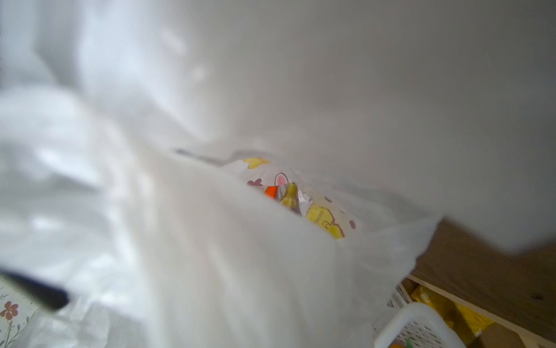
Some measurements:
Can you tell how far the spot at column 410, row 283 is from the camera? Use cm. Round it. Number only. 32
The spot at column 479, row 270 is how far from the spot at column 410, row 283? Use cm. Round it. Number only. 11
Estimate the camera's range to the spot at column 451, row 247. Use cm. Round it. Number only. 28
